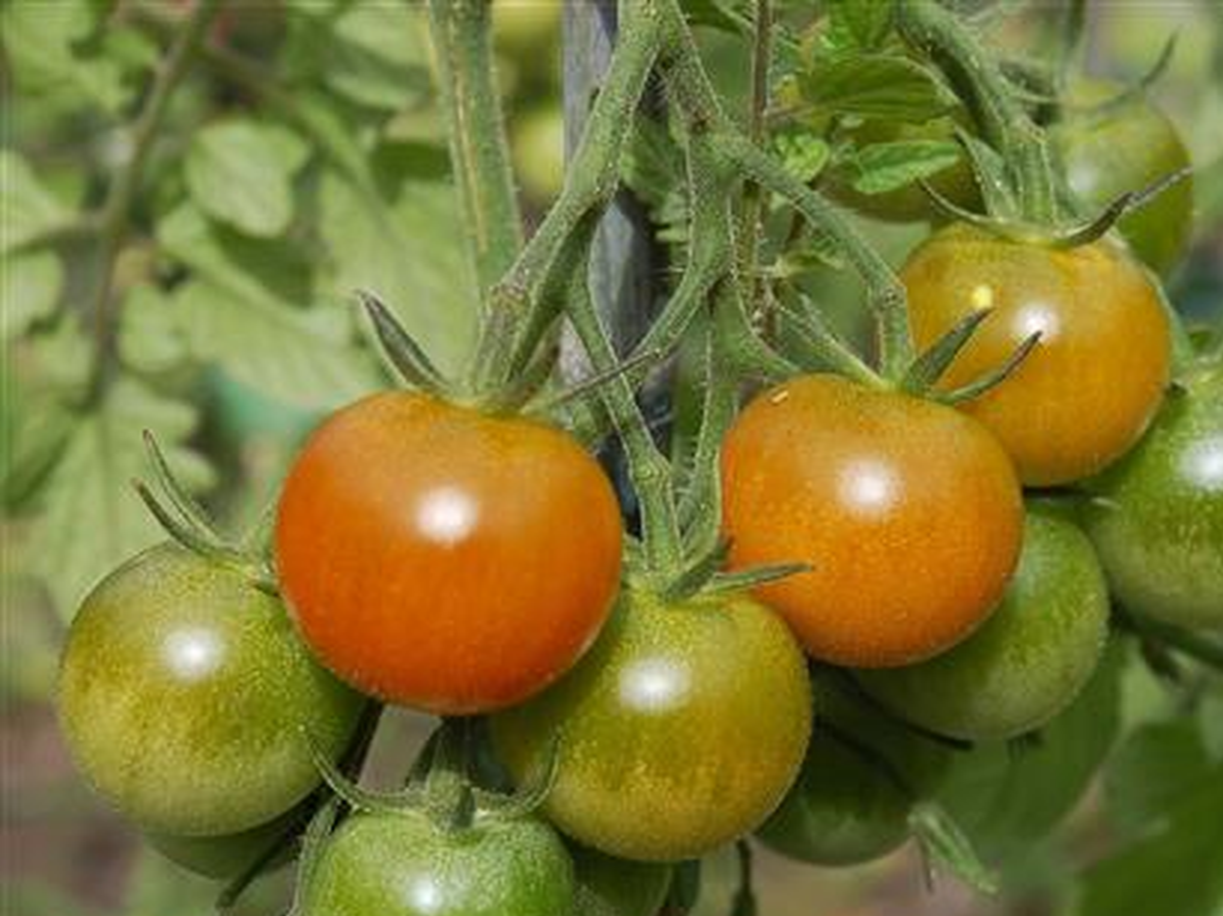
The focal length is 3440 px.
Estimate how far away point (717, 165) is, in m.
0.517
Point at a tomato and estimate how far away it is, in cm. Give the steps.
Location: (445, 553)
Opposite edges: (281, 508), (612, 595)
Size in the image = sqrt((612 - 281)^2 + (595 - 508)^2) = 342 px
Real size: about 4.8 cm
Distance = focal length * real size / size in the image = 3440 * 4.8 / 342 = 48.3 cm
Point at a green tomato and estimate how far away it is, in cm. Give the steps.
Location: (669, 729)
Opposite edges: (523, 786), (800, 657)
Size in the image = sqrt((800 - 523)^2 + (786 - 657)^2) = 306 px
Real size: about 4.5 cm
Distance = focal length * real size / size in the image = 3440 * 4.5 / 306 = 50.6 cm
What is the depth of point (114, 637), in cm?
52.3
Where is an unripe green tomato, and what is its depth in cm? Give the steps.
Location: (195, 699)
Opposite edges: (90, 595), (299, 801)
Size in the image = sqrt((299 - 90)^2 + (801 - 595)^2) = 293 px
Real size: about 4.4 cm
Distance = focal length * real size / size in the image = 3440 * 4.4 / 293 = 51.7 cm
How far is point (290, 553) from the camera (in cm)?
49.3
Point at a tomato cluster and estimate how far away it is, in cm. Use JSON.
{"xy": [696, 666], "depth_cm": 50.4}
